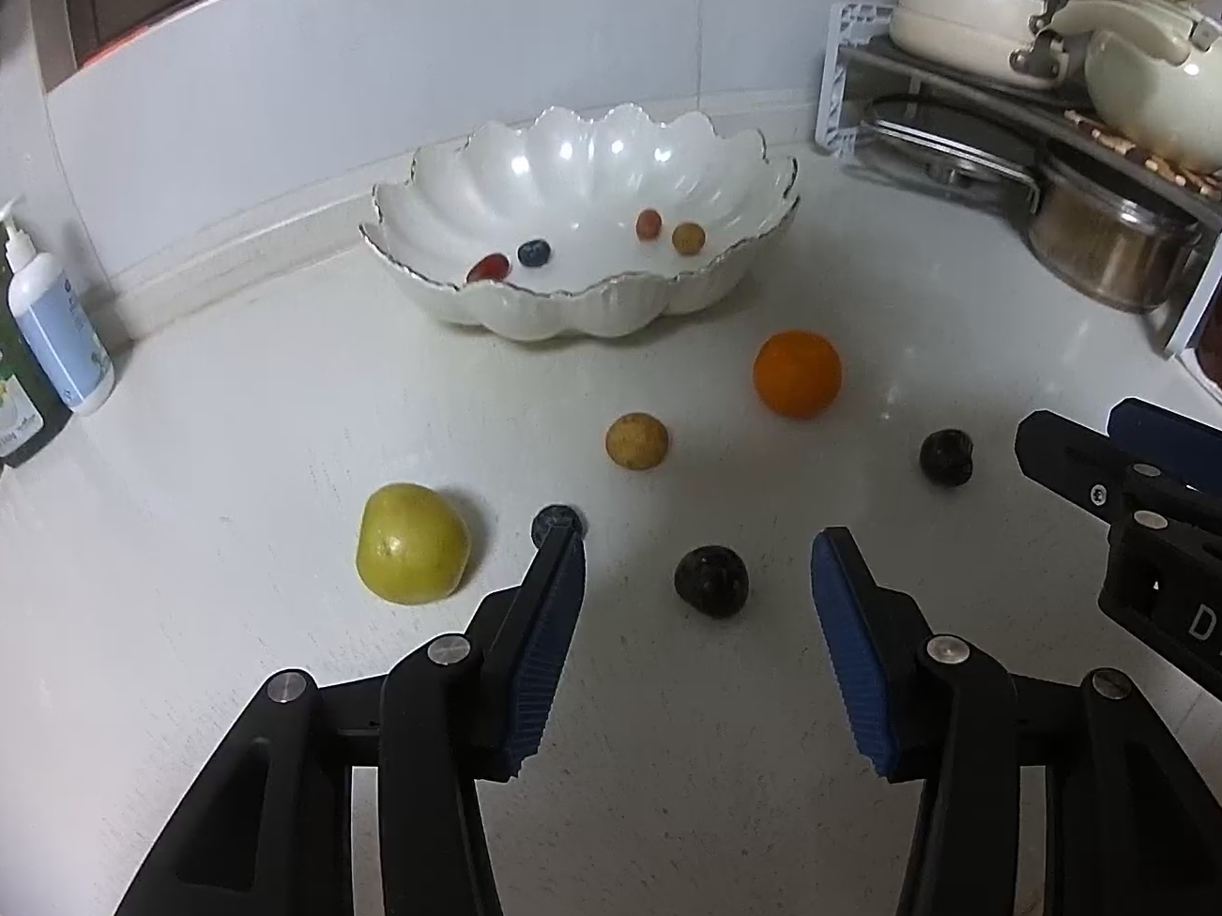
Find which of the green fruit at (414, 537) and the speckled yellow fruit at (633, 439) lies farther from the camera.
speckled yellow fruit
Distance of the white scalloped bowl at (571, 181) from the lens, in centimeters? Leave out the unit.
44.6
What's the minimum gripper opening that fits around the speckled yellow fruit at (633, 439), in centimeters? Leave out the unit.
2.8
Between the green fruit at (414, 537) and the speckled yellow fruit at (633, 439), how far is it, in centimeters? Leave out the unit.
10.4
